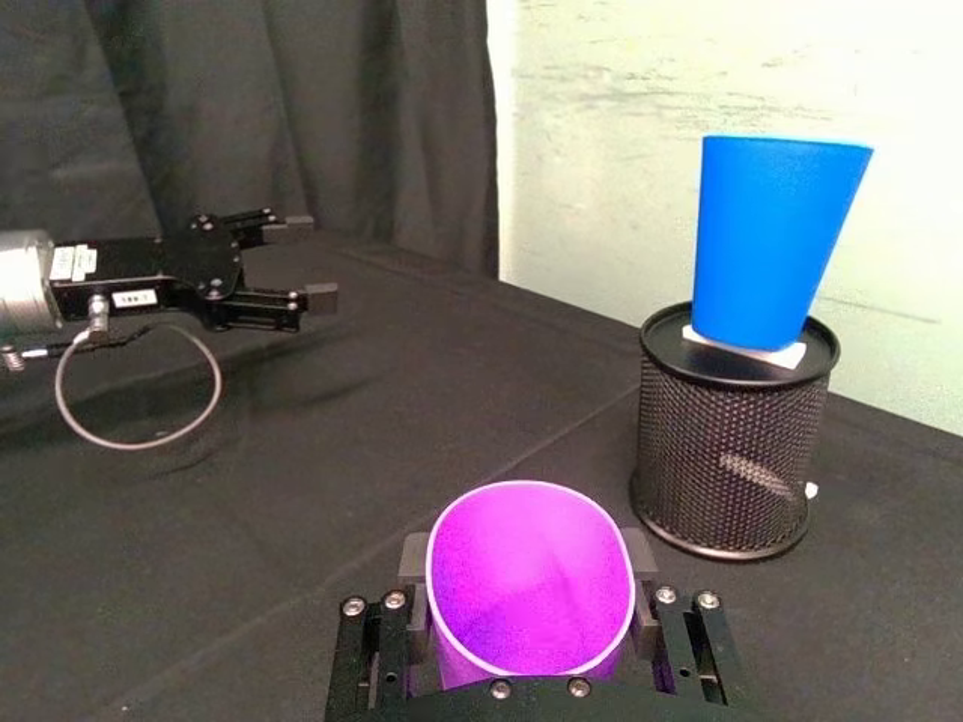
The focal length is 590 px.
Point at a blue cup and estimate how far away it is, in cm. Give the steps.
Location: (777, 196)
Edge pixels: (772, 349), (788, 140)
Apparent span = sqrt((788 - 772)^2 + (349 - 140)^2) = 210 px
Physical span: about 8.1 cm
Depth = focal length * physical span / apparent span = 590 * 8.1 / 210 = 22.8 cm
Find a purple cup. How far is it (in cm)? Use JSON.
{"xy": [527, 564], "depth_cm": 16.8}
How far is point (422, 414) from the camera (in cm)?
40.6
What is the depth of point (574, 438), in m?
0.38
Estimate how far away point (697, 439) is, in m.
0.25
